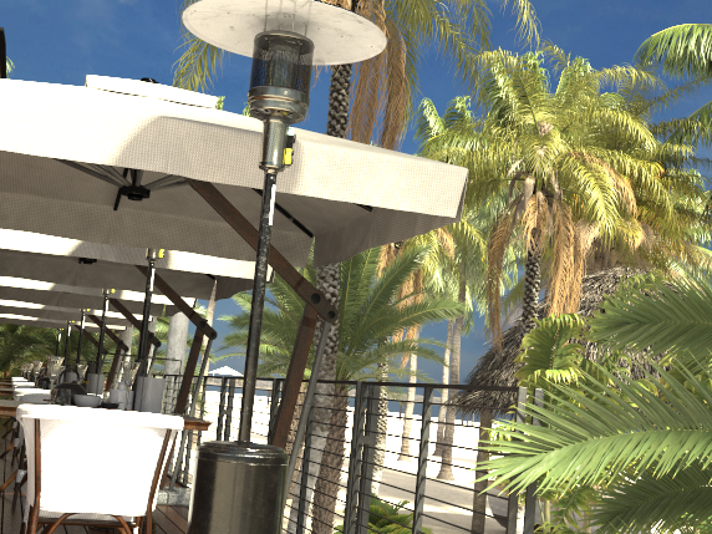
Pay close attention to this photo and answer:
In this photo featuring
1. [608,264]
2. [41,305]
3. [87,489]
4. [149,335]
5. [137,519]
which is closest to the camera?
[87,489]

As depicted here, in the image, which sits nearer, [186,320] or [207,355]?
[207,355]

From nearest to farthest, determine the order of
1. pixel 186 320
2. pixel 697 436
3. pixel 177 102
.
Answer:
pixel 697 436 → pixel 177 102 → pixel 186 320

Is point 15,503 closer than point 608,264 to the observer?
Yes

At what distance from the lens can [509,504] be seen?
3504mm

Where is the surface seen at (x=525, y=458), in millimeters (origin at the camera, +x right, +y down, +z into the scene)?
(539, 608, 3470)

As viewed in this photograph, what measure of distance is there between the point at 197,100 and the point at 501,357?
61.4 feet

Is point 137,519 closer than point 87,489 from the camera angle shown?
No

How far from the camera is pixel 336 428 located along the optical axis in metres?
20.4

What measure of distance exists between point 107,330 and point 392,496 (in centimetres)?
2005

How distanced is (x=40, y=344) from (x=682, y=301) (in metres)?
30.1

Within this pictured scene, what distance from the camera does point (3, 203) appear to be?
6.23 meters

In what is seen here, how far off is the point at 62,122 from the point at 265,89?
0.82 m

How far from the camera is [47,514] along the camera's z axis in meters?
4.45

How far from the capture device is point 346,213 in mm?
5934

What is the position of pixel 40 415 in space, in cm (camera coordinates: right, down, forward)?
(-112, 53, 396)

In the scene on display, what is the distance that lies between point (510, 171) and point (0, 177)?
1611 cm

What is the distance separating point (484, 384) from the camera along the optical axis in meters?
23.1

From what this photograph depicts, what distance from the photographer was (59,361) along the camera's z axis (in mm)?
5213

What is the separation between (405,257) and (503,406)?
13.8ft

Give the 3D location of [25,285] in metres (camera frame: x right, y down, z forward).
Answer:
(-3.09, 0.18, 10.42)

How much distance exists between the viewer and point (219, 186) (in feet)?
20.2

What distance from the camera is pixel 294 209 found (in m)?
6.31
